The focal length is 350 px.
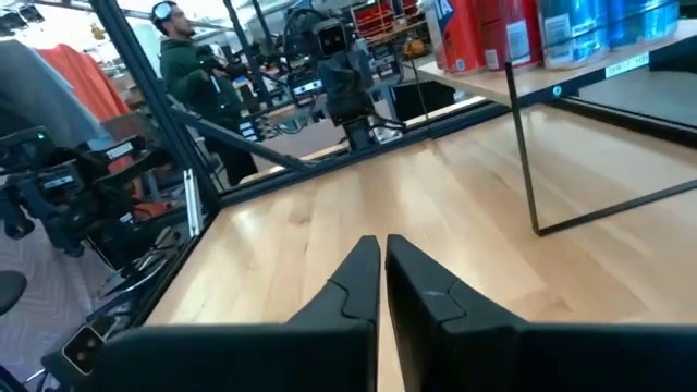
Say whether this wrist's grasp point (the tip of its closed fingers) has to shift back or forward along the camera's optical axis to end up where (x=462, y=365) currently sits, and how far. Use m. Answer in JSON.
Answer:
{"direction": "back", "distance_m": 0.054}

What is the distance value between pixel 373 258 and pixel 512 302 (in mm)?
262

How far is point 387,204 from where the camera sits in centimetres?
53.9

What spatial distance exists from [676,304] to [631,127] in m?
0.340

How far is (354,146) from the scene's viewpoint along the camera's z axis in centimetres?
76.2

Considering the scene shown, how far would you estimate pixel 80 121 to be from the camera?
2.491 metres

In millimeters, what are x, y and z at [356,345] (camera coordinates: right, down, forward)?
(1, 15, 35)

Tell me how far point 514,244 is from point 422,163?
0.293 m

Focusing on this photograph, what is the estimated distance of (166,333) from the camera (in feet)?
0.114

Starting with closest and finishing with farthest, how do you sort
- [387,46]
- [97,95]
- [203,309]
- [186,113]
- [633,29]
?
[633,29] < [203,309] < [387,46] < [186,113] < [97,95]

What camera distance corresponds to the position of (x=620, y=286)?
10.82 inches

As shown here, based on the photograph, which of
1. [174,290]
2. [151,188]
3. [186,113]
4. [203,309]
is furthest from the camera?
[151,188]

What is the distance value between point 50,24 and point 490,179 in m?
4.035

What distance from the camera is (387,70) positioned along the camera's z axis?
0.593 meters

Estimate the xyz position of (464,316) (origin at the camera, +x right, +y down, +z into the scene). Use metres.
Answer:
(0.021, 0.021, 0.061)

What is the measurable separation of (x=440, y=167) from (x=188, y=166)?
0.517m

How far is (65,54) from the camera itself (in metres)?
2.962

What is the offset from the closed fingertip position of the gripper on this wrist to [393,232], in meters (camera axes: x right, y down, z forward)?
(0.052, 0.029, 0.353)

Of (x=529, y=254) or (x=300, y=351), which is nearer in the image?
(x=300, y=351)

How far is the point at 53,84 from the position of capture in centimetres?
239.4

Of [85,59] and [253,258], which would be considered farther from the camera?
[85,59]

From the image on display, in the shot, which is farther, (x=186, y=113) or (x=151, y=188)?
(x=151, y=188)

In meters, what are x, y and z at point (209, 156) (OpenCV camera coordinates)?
(-0.302, -0.089, 0.780)

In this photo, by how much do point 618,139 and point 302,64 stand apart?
465 mm

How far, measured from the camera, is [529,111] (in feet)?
2.204

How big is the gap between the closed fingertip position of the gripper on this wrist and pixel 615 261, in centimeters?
29.2

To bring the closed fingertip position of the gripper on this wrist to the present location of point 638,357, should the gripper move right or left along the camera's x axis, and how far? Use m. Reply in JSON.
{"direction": "right", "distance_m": 0.019}
